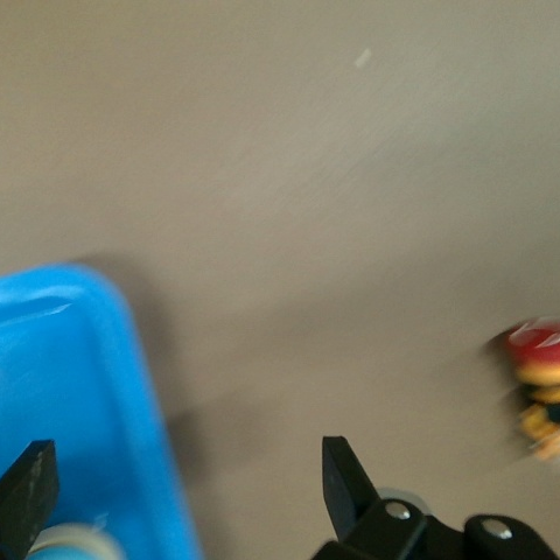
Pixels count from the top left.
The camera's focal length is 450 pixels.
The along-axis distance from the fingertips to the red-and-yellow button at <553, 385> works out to 8.3 centimetres.
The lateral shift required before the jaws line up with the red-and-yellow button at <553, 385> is 19.8 centimetres to the right.
